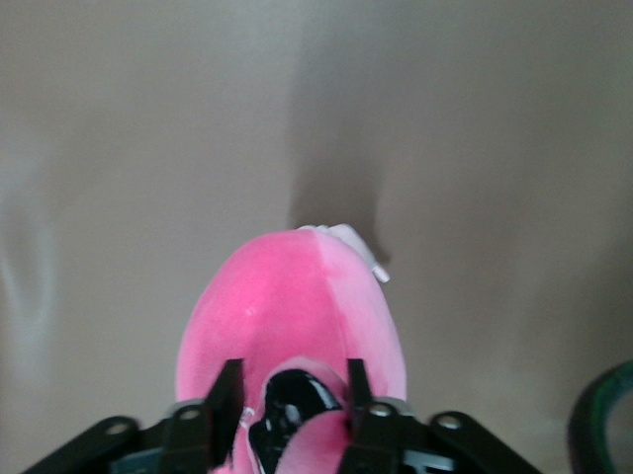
Straight-line distance, pixel [209, 331] to pixel [2, 142] (mm)? Leave out the unit.

526

Tell me how far into the scene pixel [559, 178] sits, measured from the camera. (Unit: mm) Leave out the unit.

547

distance camera pixel [18, 126]
(Unit: mm) Leave out the unit.

498

